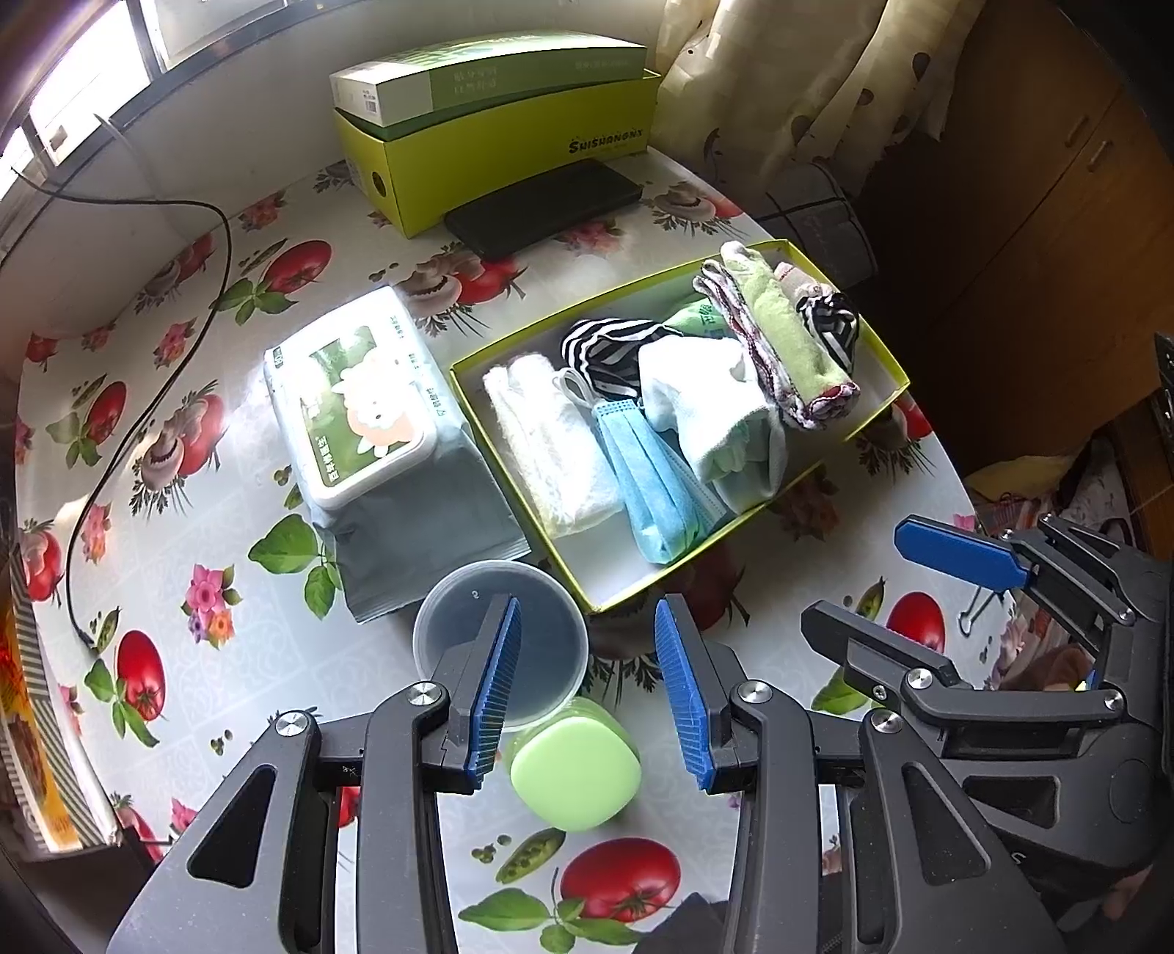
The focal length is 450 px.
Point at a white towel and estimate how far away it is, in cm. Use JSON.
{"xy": [543, 434], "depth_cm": 23.2}
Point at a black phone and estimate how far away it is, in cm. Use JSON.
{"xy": [543, 206], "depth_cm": 31.8}
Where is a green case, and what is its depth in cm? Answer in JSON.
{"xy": [575, 770], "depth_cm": 15.5}
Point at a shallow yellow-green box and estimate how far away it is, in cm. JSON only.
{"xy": [891, 374], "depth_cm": 27.5}
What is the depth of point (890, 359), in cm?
27.2
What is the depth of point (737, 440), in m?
0.194
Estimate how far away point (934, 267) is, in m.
0.615
